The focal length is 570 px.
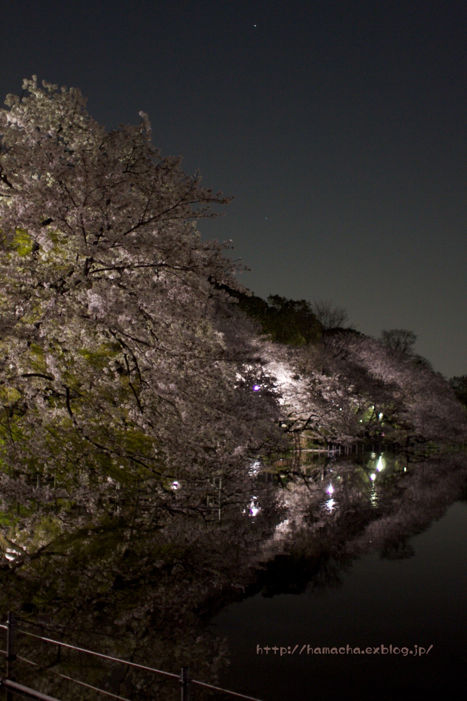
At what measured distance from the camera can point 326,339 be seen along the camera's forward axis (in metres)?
53.6

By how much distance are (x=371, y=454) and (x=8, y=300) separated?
45080 millimetres

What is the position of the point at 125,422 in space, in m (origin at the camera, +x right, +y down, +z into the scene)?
(-2.58, 1.73, 13.66)

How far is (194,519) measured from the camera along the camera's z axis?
17328 mm

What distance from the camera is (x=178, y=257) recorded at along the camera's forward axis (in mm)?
12523

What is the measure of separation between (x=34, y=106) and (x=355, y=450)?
47574 mm

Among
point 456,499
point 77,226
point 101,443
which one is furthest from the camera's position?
point 456,499

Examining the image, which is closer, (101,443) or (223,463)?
(101,443)

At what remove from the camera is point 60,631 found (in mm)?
8336

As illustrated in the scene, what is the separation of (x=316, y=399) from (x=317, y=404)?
380 mm

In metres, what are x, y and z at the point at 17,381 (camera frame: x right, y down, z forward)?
(-4.37, 0.63, 11.57)

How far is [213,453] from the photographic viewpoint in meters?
18.6

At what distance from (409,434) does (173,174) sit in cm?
5306

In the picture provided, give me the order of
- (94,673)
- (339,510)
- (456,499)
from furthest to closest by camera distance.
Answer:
1. (456,499)
2. (339,510)
3. (94,673)

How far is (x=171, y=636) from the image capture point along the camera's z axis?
27.1 feet

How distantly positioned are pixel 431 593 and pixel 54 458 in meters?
8.10

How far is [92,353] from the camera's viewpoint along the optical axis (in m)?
14.7

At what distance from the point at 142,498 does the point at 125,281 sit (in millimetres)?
10000

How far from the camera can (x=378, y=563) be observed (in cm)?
1298

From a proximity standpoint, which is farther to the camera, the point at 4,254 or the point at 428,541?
the point at 428,541

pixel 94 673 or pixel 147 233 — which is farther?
pixel 147 233

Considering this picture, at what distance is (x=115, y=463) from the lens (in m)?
13.6

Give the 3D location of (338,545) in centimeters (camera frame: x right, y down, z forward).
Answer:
(261, 484, 1422)
